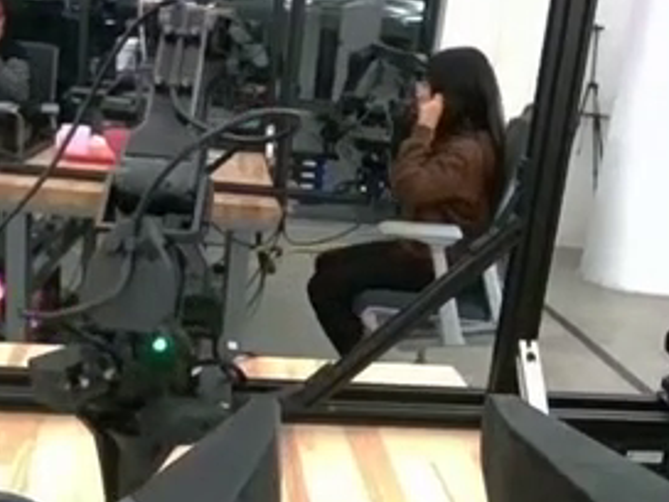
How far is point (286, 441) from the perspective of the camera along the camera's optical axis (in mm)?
789

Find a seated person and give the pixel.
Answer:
[441,178]

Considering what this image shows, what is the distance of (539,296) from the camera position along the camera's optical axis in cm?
82.5

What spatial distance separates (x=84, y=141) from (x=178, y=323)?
1986 mm

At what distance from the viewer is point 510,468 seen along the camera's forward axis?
0.303ft

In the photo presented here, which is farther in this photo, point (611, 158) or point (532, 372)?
point (611, 158)

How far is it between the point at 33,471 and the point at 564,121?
0.58m

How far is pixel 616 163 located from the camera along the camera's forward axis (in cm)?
416.2

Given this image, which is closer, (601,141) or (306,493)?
(306,493)

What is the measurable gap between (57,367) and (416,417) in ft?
1.41

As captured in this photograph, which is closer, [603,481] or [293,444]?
[603,481]

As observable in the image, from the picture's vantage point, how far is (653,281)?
13.960 feet

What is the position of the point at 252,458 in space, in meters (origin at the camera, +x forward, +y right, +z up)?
(0.083, -0.009, -0.022)

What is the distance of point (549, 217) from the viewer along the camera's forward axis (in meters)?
0.80

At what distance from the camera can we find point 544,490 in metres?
0.08

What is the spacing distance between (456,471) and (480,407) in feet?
0.44

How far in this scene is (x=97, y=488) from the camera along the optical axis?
66.3cm

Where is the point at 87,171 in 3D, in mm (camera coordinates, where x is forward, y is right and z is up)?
(2095, -650, 209)
